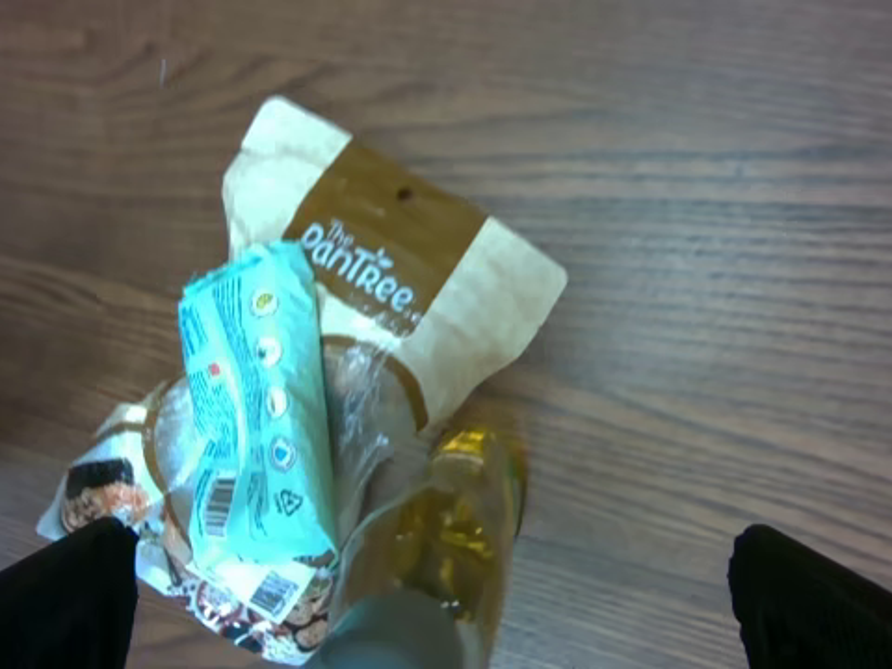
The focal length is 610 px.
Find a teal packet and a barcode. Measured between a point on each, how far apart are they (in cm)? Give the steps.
Teal packet: pixel (261, 519), depth ~ 22.2 cm
Barcode: pixel (277, 588), depth ~ 25.5 cm
Offset across the image ~ 4.0 cm
Depth offset = 25.5 - 22.2 = 3.3 cm
Straight-line distance = sqrt(offset across the image**2 + depth offset**2) = sqrt(4.0**2 + 3.3**2) = 5.2 cm
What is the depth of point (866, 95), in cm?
24.5
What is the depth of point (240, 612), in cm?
26.9
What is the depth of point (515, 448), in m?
0.269
